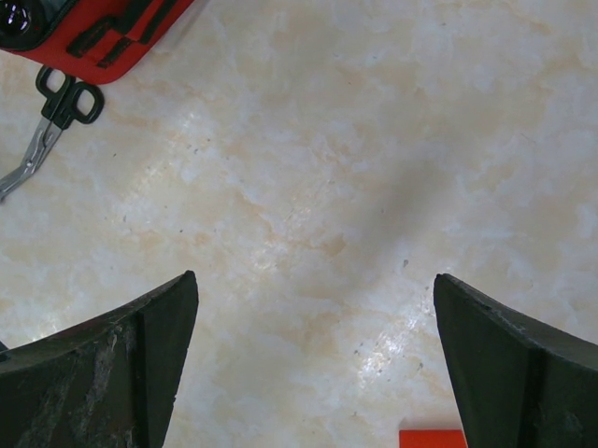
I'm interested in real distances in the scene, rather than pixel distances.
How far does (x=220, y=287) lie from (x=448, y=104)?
0.235 meters

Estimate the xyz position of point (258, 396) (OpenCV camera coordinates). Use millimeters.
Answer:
(-34, 148, 347)

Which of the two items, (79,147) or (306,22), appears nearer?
(306,22)

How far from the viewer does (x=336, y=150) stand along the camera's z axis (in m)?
0.317

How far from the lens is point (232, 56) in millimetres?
329

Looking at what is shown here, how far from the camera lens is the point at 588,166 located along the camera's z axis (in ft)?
0.913

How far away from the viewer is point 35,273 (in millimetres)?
385

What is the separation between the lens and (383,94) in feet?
1.003

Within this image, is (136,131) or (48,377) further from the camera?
(136,131)

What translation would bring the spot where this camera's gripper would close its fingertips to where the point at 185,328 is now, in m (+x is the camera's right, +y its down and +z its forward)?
(-0.044, 0.013, -0.012)

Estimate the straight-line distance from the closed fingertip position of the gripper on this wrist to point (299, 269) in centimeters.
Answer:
18.3

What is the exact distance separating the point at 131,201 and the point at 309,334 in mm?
191

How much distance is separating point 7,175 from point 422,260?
37.7cm

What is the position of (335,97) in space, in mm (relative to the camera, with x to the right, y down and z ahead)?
(29, -98, 314)

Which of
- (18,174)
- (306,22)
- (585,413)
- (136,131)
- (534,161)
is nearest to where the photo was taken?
(585,413)

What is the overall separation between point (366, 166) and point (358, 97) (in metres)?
0.054

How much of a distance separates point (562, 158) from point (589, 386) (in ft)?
0.904

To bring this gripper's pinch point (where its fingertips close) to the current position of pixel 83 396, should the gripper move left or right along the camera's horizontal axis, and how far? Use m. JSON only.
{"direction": "left", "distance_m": 0.048}

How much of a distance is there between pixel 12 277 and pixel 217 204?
21.6cm

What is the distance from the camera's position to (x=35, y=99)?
370 mm

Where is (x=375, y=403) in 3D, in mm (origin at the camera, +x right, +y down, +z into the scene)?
(63, 148, 326)

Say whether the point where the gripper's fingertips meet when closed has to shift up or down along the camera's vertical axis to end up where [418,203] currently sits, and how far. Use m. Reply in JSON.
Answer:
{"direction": "up", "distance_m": 0.038}

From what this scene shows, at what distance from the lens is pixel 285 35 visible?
1.045ft

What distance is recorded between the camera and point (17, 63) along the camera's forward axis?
37.2 cm

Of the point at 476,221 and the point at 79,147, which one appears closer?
the point at 476,221

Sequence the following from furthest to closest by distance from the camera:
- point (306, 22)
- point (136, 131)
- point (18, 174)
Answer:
1. point (18, 174)
2. point (136, 131)
3. point (306, 22)

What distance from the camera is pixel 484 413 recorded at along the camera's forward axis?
0.330ft
